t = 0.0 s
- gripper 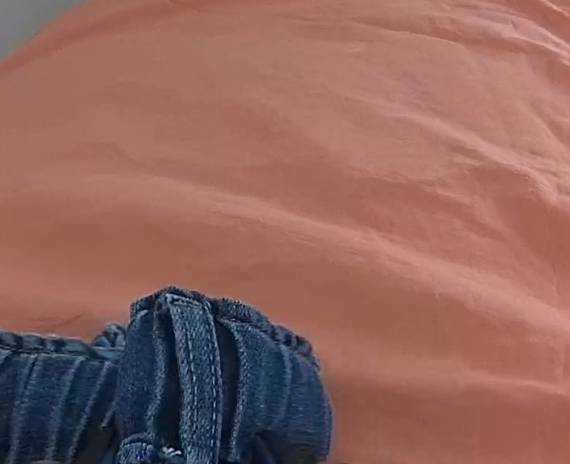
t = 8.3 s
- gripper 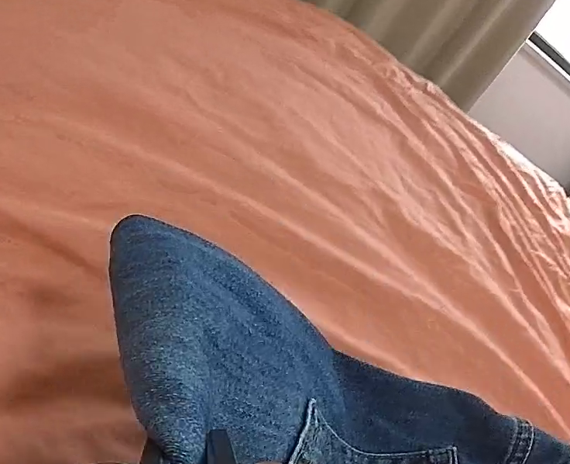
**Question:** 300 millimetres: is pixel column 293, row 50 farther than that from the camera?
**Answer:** Yes

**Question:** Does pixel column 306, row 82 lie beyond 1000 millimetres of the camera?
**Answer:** No

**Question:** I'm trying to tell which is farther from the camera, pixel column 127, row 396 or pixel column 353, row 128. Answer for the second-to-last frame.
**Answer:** Pixel column 353, row 128

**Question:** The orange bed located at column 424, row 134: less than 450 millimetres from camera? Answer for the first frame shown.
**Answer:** Yes

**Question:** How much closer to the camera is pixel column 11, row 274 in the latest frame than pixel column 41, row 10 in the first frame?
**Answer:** 868 millimetres

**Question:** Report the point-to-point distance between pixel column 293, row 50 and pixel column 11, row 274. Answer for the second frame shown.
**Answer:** 563 millimetres

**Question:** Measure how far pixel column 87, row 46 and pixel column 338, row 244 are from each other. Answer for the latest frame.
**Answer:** 280 millimetres

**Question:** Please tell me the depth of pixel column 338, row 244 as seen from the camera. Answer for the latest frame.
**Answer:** 481 millimetres

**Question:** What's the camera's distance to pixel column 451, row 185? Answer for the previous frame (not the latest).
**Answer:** 311 millimetres

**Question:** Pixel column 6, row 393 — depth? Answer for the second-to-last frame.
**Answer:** 144 millimetres

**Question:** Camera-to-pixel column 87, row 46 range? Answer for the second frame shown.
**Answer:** 479 millimetres

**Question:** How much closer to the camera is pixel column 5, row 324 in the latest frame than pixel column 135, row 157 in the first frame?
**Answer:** 75 millimetres

